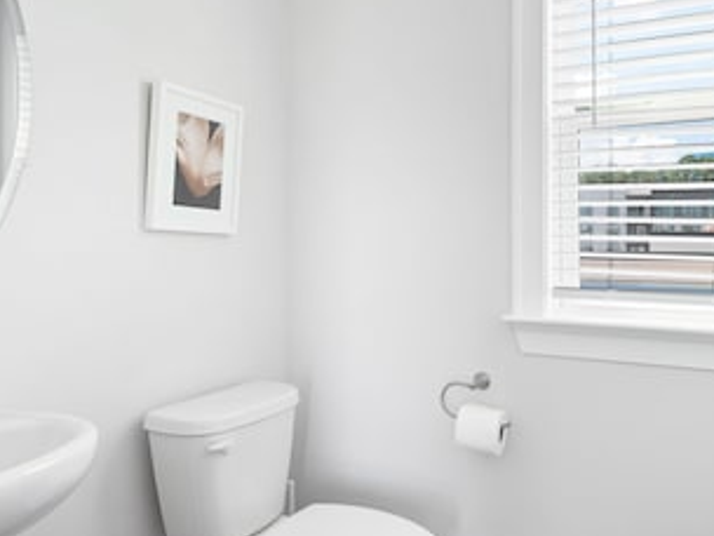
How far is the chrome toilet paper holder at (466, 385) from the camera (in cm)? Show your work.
Endpoints: (440, 408), (486, 371)
Real size ~ 17.5 cm
Size in the image = sqrt((486 - 440)**2 + (408 - 371)**2) = 59 px
Focal length ~ 640 px
Depth = focal length * real size / size in the image = 640 * 17.5 / 59 = 189.8 cm
